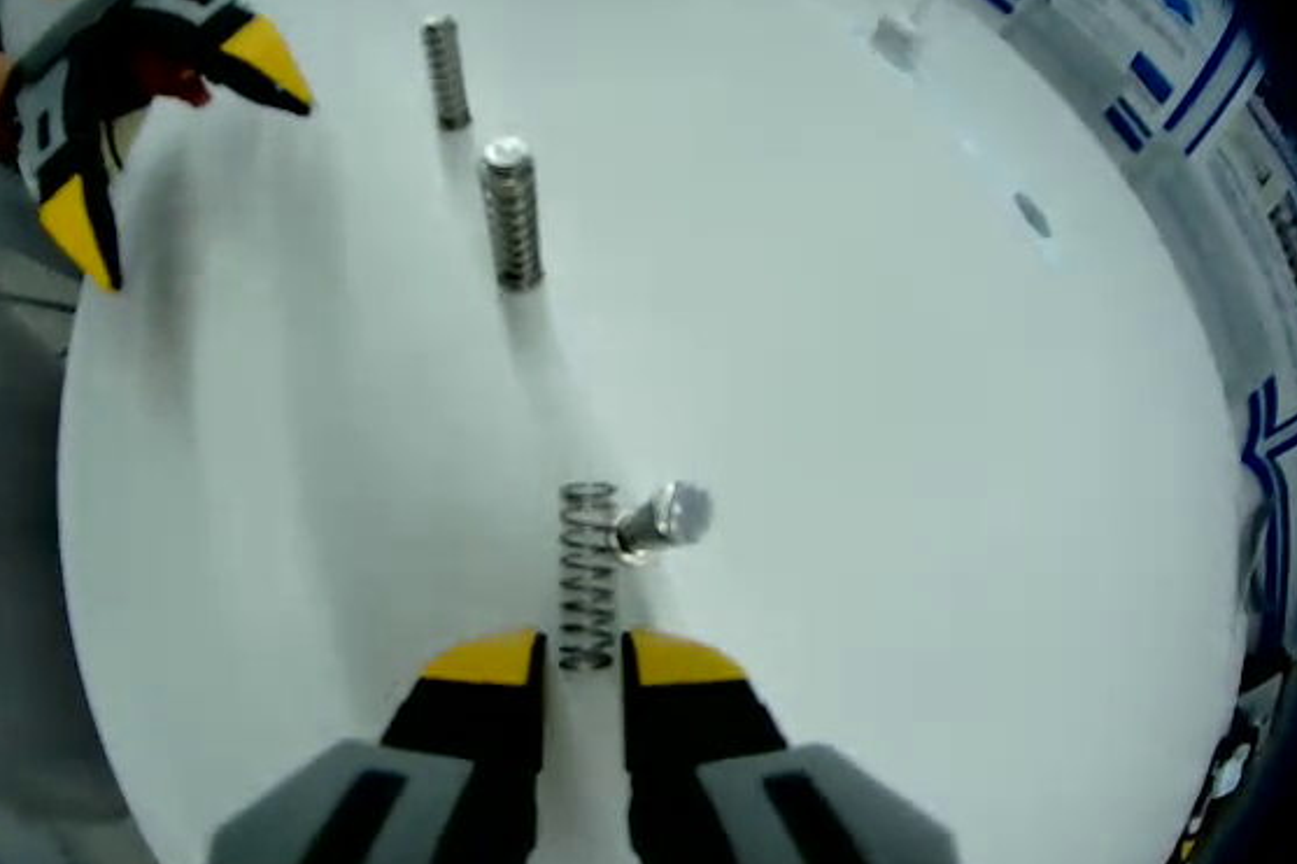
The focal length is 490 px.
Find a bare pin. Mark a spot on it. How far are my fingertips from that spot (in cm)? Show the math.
Where the fingertips would meet: pixel (600, 626), depth ≈ 12.5 cm
Bare pin: pixel (660, 518), depth ≈ 8.2 cm
Ahead = object depth − fingertip depth = 8.2 − 12.5 = -4.3 cm
Right of the fingertips ≈ 0.9 cm
Down from the fingertips ≈ -4.2 cm
Straight-line distance = √(ahead² + right² + down²) = √((-4.3)² + 0.9² + (-4.2)²) = 6.1 cm
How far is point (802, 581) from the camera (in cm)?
13.2
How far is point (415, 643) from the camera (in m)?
0.12
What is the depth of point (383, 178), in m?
0.18
